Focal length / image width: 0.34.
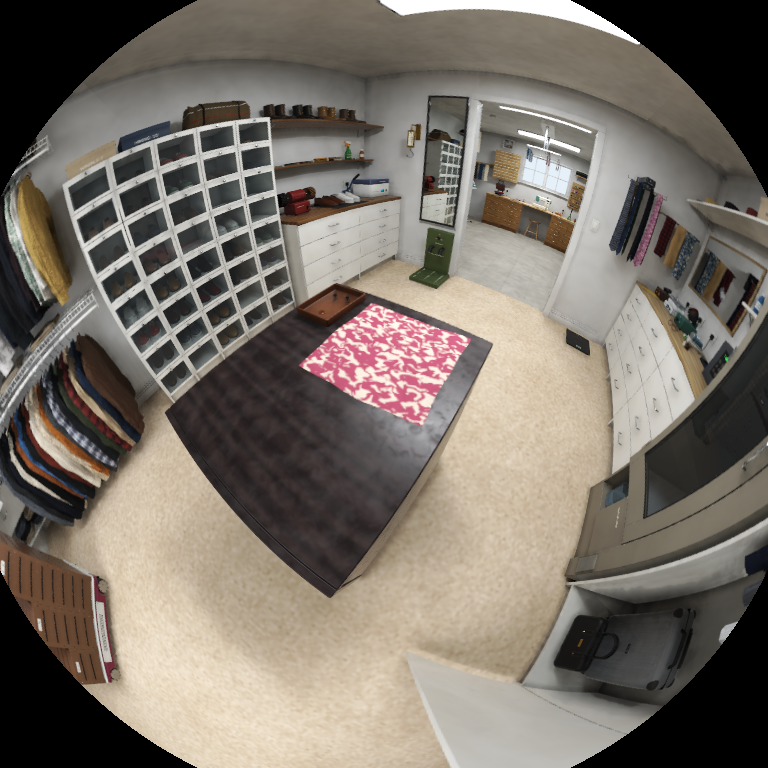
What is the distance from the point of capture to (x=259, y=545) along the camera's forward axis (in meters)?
0.991

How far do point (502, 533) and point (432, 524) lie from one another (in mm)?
377

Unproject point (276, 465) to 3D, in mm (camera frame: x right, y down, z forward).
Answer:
(-224, 169, 485)

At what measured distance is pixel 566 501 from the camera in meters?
1.133

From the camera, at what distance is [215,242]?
4.143 feet

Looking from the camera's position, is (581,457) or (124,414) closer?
(124,414)

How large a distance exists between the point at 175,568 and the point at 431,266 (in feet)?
11.270

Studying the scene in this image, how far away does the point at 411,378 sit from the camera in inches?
25.54

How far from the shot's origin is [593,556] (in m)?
0.737

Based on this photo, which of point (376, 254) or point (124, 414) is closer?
point (124, 414)

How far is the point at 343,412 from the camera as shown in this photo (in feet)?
1.895

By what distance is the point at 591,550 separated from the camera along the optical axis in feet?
2.592

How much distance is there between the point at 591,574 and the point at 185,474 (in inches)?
89.62

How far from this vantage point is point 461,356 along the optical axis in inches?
27.90

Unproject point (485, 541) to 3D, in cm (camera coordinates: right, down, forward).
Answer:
(50.2, 77.9, 104.0)

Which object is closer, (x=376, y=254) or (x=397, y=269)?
(x=376, y=254)

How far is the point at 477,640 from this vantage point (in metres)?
0.700

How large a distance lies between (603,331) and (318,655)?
11.335 feet

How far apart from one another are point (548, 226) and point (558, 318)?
434.6 cm

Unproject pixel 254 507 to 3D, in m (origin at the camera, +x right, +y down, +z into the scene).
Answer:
(-0.255, 0.243, 0.422)

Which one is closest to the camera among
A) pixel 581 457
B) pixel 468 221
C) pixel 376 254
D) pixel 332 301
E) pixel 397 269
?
pixel 332 301

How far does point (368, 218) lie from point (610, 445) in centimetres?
290.4

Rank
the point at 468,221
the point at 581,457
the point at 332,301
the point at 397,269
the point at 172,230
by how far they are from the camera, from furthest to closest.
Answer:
the point at 468,221
the point at 397,269
the point at 581,457
the point at 172,230
the point at 332,301
